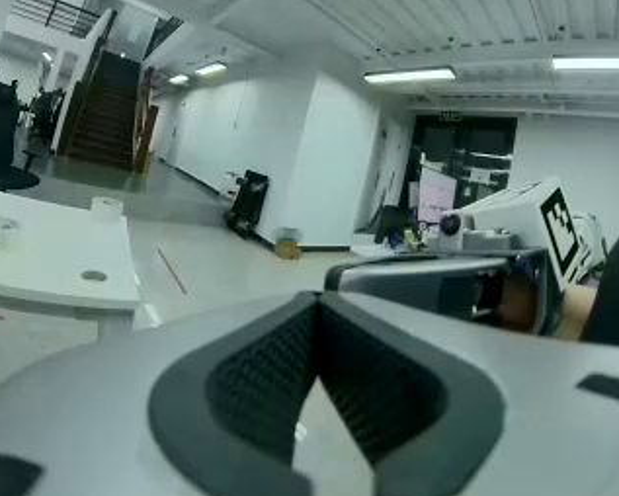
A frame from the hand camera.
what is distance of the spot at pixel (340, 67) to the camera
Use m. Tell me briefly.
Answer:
Roughly 3.01m.
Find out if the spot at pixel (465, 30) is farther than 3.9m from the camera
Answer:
no
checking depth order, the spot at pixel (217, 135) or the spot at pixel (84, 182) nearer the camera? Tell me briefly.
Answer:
That's the spot at pixel (84, 182).
